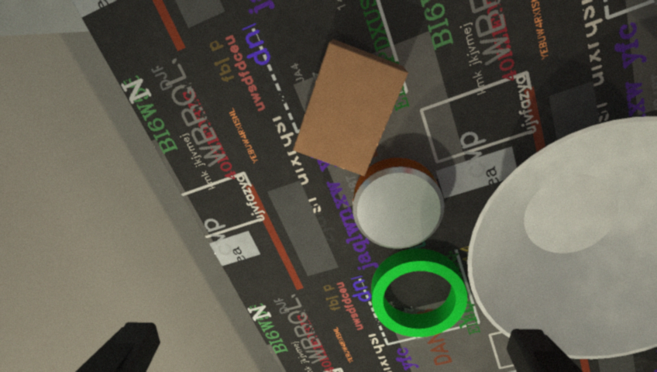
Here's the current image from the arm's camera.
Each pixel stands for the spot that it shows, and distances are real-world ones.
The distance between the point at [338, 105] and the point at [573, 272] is 294 mm.
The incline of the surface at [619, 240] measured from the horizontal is 44°.
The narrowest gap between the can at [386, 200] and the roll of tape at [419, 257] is 22 mm.
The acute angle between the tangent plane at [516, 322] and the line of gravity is 41°.
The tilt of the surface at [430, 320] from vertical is 0°.
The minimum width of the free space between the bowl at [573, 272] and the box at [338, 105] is 99 mm.
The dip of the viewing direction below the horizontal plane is 67°.
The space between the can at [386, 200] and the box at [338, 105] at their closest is 8 mm.
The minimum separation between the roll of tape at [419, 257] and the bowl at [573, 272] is 37 mm.
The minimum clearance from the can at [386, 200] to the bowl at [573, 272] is 39 mm.
